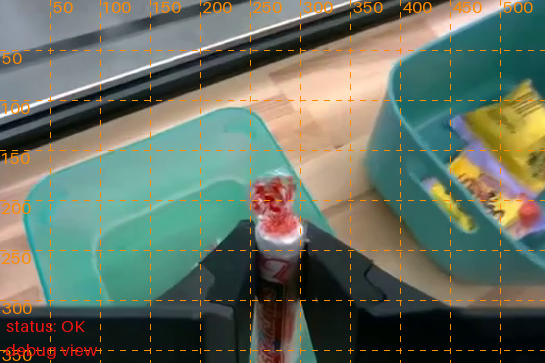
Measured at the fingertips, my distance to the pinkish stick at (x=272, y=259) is 3 centimeters.
